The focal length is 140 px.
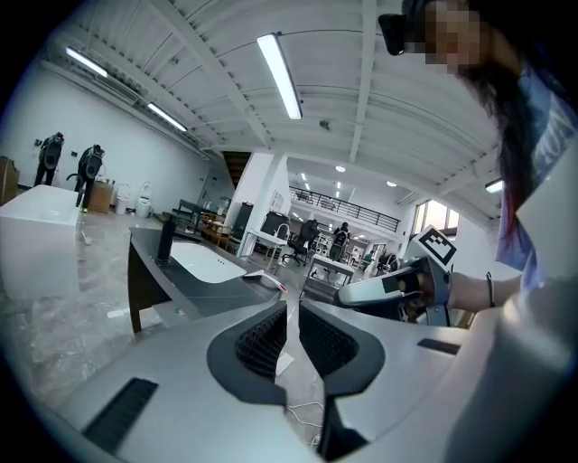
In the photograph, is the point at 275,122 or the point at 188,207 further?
the point at 188,207

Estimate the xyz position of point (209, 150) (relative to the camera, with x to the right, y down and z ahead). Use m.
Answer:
(-2.911, -2.976, 4.045)

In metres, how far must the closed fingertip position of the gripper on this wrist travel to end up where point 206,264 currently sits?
0.643

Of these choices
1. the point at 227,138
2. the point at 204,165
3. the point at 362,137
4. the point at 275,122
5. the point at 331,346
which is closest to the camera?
the point at 331,346

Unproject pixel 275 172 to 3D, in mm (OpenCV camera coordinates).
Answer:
(-329, -1324, 2800)

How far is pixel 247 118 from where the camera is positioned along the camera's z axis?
6.683 feet

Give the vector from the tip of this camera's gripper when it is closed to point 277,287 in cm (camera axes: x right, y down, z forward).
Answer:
(-7.2, 20.2, 51.2)

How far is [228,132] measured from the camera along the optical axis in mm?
2951

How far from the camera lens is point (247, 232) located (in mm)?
2604

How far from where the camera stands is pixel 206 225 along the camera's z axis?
3.168 meters

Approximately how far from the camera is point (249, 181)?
3.376 m

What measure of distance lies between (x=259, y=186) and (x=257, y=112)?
188.2cm

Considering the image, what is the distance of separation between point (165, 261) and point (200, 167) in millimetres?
5645

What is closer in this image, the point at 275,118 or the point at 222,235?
the point at 275,118

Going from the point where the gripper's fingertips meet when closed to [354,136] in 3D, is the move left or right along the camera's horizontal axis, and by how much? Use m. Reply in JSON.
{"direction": "right", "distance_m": 0.973}

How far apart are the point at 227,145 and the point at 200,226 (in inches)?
94.67

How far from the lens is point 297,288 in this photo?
8.791ft

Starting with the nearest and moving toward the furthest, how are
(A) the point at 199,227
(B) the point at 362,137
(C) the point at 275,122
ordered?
1. (B) the point at 362,137
2. (C) the point at 275,122
3. (A) the point at 199,227

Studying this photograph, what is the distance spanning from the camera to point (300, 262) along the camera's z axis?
3485mm

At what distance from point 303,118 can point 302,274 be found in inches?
115.71

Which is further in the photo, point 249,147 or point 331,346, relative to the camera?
point 249,147

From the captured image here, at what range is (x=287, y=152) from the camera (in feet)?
9.113

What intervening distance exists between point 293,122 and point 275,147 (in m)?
0.866

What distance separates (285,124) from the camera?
221.6 cm

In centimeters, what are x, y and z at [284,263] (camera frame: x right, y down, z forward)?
(-16.2, 69.2, 307.4)

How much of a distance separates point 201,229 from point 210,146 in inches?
109.11

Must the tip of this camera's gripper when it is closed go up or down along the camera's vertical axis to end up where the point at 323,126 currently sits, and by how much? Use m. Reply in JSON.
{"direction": "up", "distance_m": 1.543}
